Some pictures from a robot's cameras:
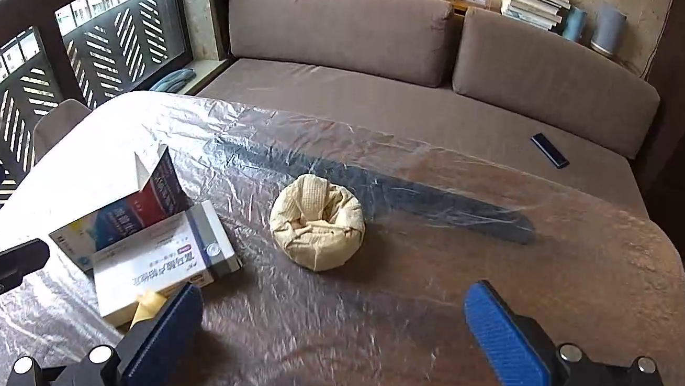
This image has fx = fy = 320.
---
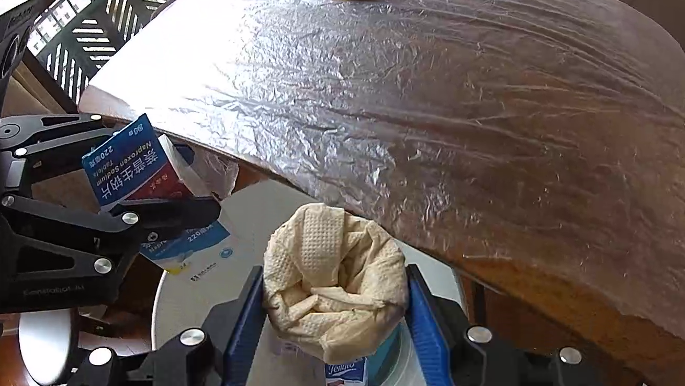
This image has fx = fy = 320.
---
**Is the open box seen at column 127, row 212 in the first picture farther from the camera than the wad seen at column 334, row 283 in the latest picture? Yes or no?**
Yes

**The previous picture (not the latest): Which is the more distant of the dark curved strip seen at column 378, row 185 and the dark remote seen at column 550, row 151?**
The dark remote

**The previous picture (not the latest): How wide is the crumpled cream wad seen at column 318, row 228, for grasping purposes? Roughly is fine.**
5 cm

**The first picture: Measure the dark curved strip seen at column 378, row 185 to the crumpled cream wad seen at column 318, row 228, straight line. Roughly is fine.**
7 cm

